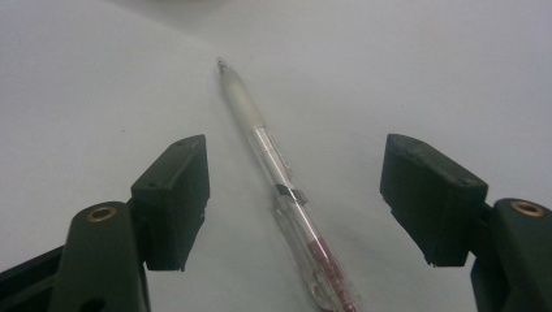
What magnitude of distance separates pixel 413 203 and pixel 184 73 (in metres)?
0.142

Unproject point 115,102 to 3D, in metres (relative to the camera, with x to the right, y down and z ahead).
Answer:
(-0.089, -0.030, 0.155)

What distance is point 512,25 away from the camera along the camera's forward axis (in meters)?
0.211

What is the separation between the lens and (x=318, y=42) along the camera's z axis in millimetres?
188

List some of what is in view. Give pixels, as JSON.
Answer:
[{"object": "clear pen", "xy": [280, 181]}]

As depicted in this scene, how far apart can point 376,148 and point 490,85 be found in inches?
3.87

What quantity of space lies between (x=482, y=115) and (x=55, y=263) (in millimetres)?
211

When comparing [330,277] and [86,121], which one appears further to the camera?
[86,121]

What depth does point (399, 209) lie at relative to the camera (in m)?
0.091

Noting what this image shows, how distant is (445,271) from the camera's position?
126 millimetres

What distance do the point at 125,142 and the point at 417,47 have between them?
0.193 metres

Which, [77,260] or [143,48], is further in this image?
[143,48]

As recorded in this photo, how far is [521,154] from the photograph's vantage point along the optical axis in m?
0.159

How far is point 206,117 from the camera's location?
155mm

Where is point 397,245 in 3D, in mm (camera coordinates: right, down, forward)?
(56, 41, 130)

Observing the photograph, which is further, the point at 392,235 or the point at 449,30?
the point at 449,30

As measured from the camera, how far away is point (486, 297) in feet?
0.211

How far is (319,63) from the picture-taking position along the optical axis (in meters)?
0.180
